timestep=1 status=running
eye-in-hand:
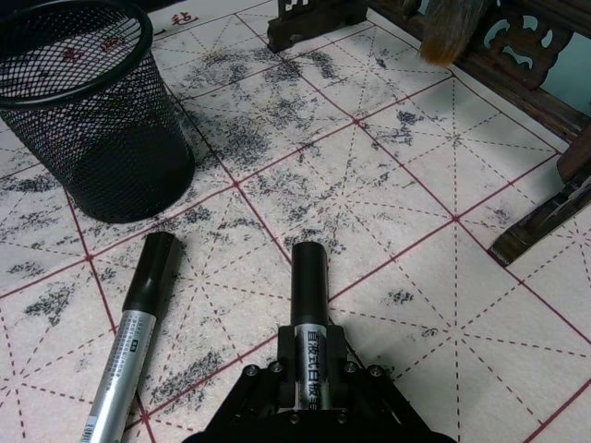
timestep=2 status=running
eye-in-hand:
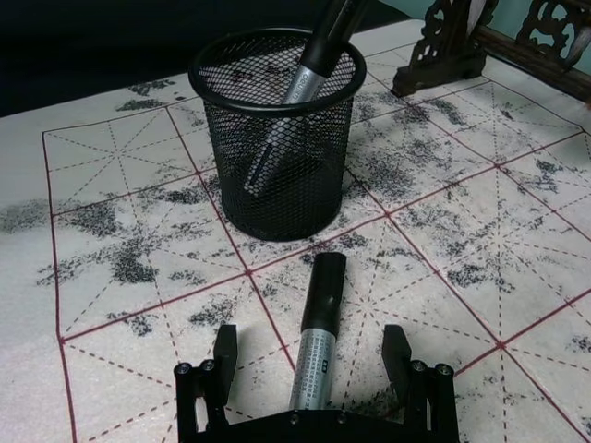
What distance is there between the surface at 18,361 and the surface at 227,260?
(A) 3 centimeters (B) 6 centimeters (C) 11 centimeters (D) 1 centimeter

C

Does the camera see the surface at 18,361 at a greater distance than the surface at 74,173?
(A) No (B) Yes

A

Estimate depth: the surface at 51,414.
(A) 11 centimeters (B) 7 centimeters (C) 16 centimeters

C

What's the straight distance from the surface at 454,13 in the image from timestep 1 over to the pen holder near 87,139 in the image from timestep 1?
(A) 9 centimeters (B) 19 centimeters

B

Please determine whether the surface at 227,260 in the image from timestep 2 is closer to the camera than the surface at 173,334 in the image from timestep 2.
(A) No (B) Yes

A

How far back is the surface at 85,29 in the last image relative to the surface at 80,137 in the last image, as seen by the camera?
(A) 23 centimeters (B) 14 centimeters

B

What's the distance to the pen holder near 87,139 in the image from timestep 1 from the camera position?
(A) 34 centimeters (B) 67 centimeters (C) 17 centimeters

C

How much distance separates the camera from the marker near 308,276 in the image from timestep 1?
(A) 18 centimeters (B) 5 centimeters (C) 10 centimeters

A

